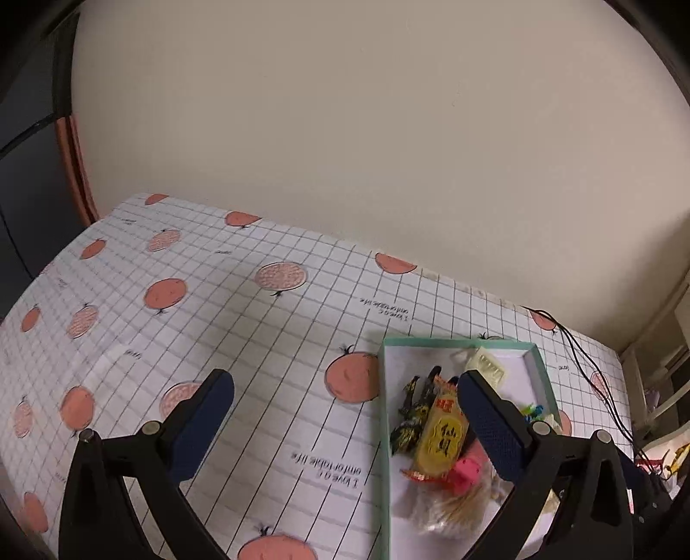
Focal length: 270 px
What's the distance to the surface at column 557, row 269 from the camera position, in cm? Number only. 36.9
What's the distance to the surface at column 436, row 256 from the camera position, in cm? Number only. 44.2
What's the distance to the surface at column 238, row 272 from the camera position, in cm? Number only. 36.6
What's the distance to the surface at column 415, row 378 from the camera position, in cm? Number only. 26.3
What's the distance to the surface at column 269, row 331 from the camera position, in cm? Number only. 30.5
What's the distance to the surface at column 211, row 229 from the camera position, in cm? Number only. 43.0
Can you tell how far the surface at column 561, row 389 is from the camera, in cm? Number only. 28.0
